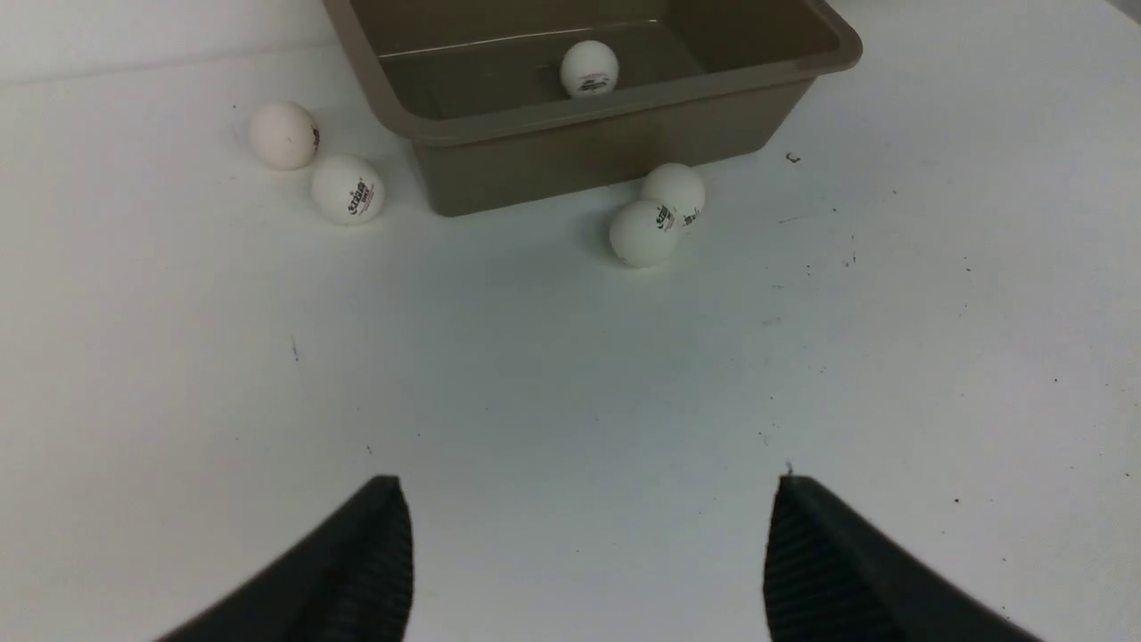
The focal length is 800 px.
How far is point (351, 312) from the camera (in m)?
0.431
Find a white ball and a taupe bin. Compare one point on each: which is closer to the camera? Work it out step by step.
White ball: pixel (346, 188), depth ~ 45.2 cm
Taupe bin: pixel (465, 96), depth ~ 55.6 cm
Comparison: 45.2 < 55.6
Closer: white ball
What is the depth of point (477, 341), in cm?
42.9
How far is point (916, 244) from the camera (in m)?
0.529
